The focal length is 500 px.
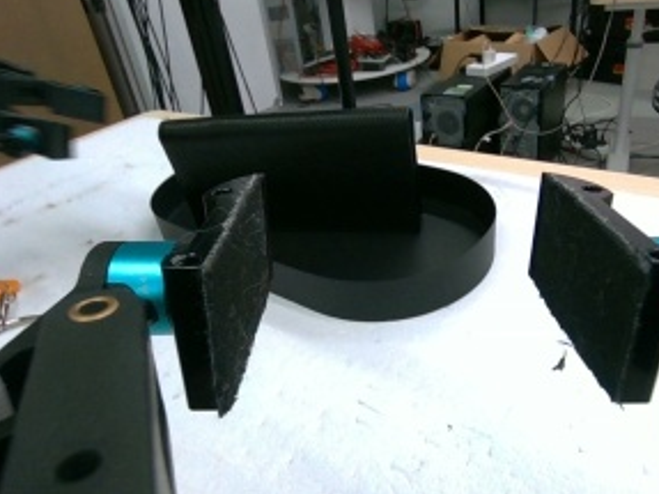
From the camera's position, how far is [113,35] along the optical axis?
1.87m

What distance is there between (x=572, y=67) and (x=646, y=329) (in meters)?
2.77

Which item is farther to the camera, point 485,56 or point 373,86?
point 373,86

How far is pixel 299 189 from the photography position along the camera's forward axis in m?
0.37

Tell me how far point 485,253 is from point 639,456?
13.5 cm

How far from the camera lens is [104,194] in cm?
53.1

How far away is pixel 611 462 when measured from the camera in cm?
19.7

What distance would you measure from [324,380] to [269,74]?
8.419 ft

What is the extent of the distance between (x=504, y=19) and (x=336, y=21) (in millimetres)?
3393

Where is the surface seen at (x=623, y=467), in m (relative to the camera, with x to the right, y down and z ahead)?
(0.119, 0.089, 0.194)

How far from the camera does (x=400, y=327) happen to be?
11.30 inches

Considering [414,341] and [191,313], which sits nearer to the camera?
[191,313]

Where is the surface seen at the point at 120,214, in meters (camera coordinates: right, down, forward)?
(-0.195, -0.030, 0.480)

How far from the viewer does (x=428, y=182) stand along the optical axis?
39.7 centimetres

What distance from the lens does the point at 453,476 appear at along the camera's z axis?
0.673 ft

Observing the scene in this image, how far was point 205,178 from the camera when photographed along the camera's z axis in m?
0.38

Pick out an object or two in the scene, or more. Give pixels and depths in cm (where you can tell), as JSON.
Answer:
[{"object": "wallet", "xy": [297, 168], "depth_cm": 35.8}, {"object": "tray", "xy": [448, 260]}]

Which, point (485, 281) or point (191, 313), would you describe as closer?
point (191, 313)
